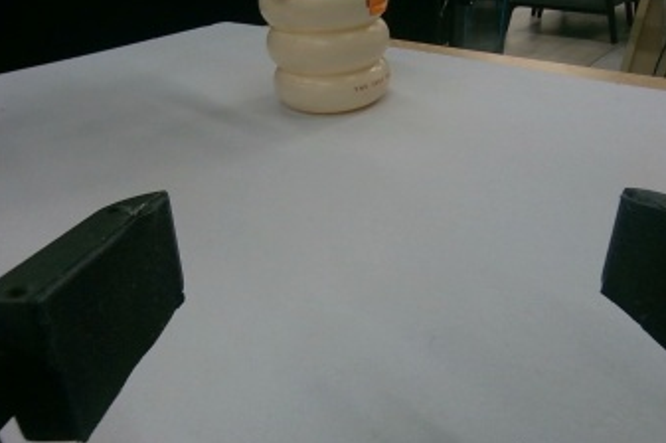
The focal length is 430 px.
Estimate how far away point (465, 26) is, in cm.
164.8
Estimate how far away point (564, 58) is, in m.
2.817
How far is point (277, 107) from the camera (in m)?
0.385
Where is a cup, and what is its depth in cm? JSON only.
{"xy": [331, 52], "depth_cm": 33.0}
